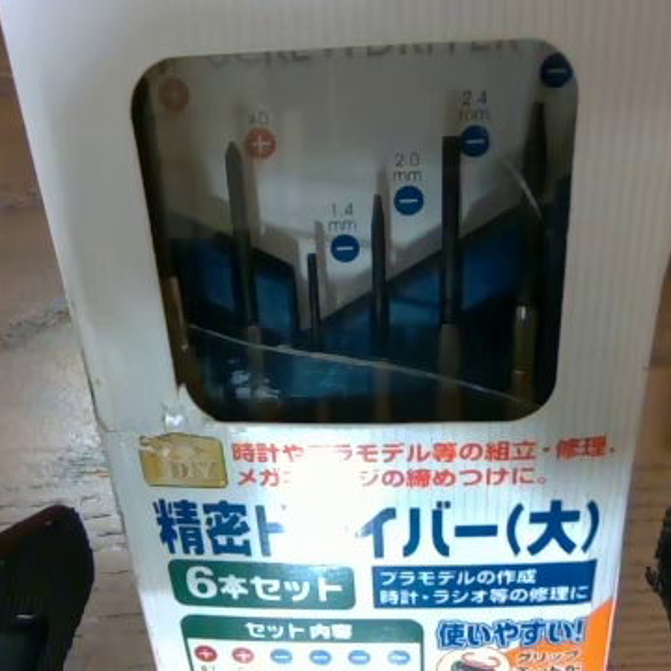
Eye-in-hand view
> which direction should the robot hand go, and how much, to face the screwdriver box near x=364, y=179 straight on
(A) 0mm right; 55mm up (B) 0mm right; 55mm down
(A) 0mm right; 55mm up
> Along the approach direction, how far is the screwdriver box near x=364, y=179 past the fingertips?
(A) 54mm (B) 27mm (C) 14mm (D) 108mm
(C) 14mm
